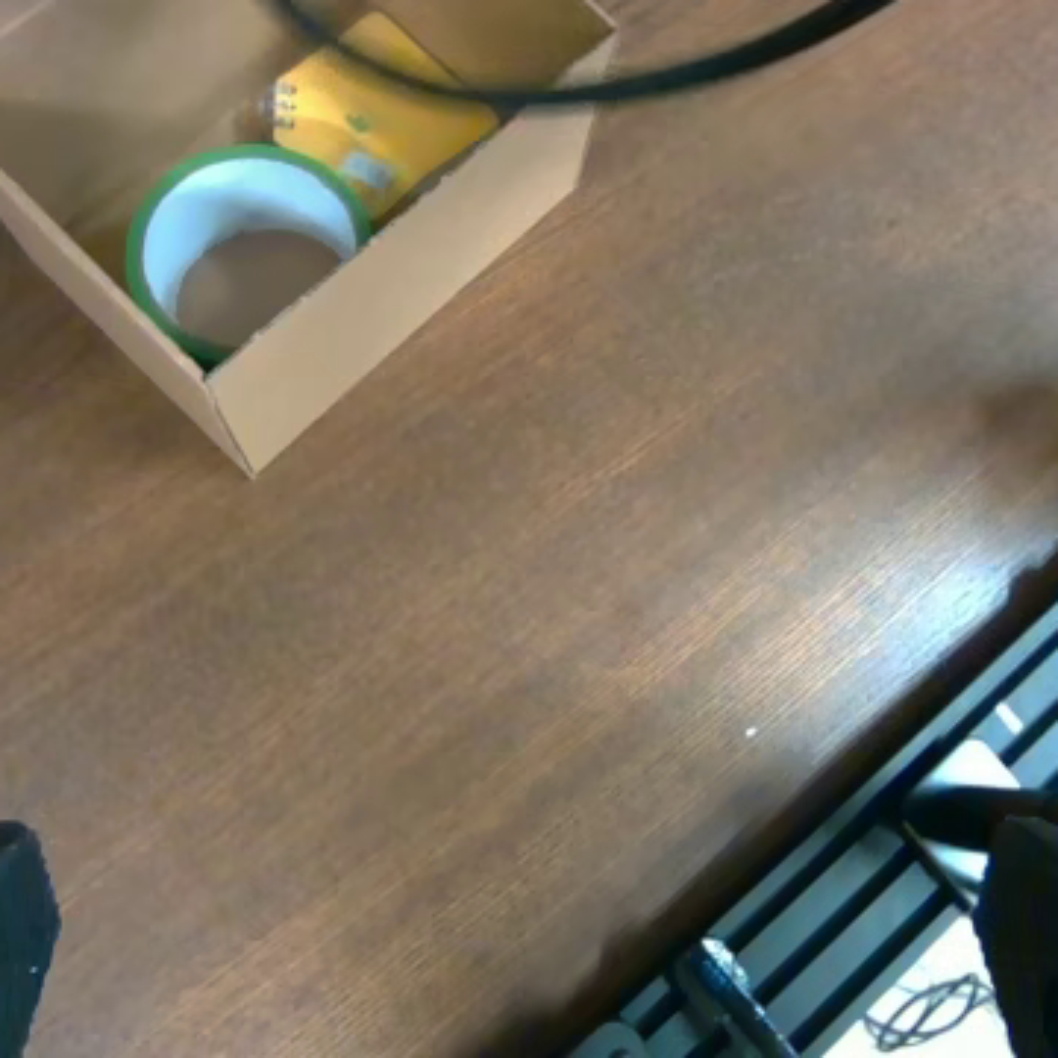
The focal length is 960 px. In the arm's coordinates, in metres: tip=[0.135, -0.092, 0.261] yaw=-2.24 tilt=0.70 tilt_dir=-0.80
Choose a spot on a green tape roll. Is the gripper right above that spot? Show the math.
Green tape roll: pixel (242, 189)
Where the gripper would land: (444, 789)
Offset right in the image ≈ -0.085 m
Offset up in the image ≈ 0.226 m
Image right, in the arm's axes = (cos(yaw), sin(yaw)) = (cos(-2.24), sin(-2.24)) = (-0.620, -0.784)
Image up, in the arm's axes = (-sin(yaw), cos(yaw)) = (0.784, -0.620)
Move = offset right × image right + offset up × image up = -0.085 × (-0.620, -0.784) + 0.226 × (0.784, -0.620) = (0.230, -0.073) m
New position = tip + move = (0.135, -0.092) + (0.230, -0.073) = (0.365, -0.165) m
Length of the move = √(0.230² + (-0.073)²) = 0.241 m
Lined up (within 0.02 m)? 0.241 ≥ 0.02, so no
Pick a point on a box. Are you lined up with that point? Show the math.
Box: pixel (77, 92)
Where the gripper would land: (444, 789)
Offset right in the image ≈ -0.142 m
Offset up in the image ≈ 0.244 m
Image right, in the arm's axes = (cos(yaw), sin(yaw)) = (cos(-2.24), sin(-2.24)) = (-0.620, -0.784)
Image up, in the arm's axes = (-sin(yaw), cos(yaw)) = (0.784, -0.620)
Move = offset right × image right + offset up × image up = -0.142 × (-0.620, -0.784) + 0.244 × (0.784, -0.620) = (0.279, -0.040) m
New position = tip + move = (0.135, -0.092) + (0.279, -0.040) = (0.414, -0.132) m
Length of the move = √(0.279² + (-0.040)²) = 0.282 m
Lined up (within 0.02 m)? 0.282 ≥ 0.02, so no
